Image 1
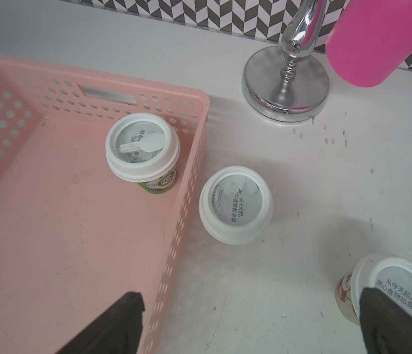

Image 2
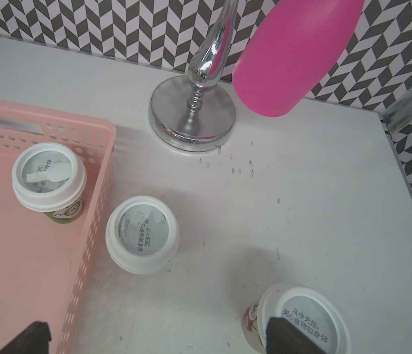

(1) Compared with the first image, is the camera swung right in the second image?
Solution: yes
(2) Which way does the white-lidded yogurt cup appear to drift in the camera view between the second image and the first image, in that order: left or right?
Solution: right
